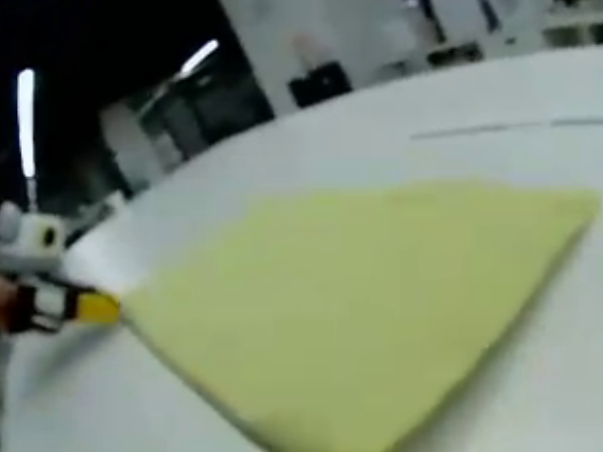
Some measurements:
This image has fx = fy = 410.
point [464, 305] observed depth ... 7 in
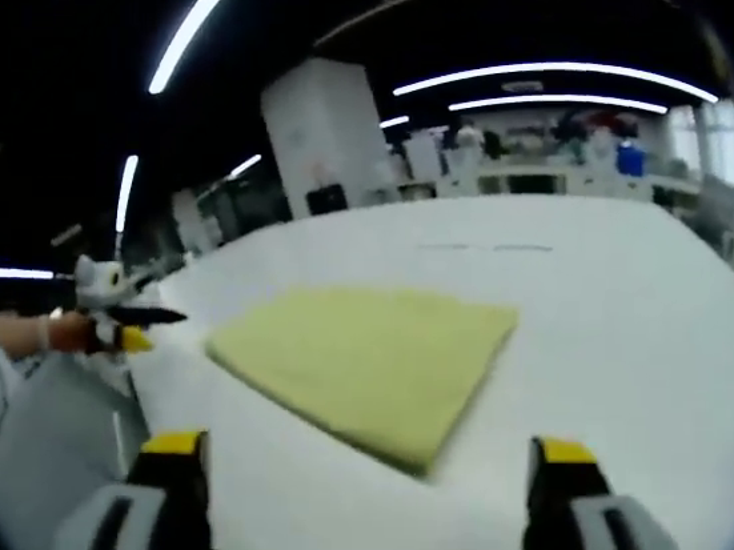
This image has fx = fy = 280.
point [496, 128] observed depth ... 203 in
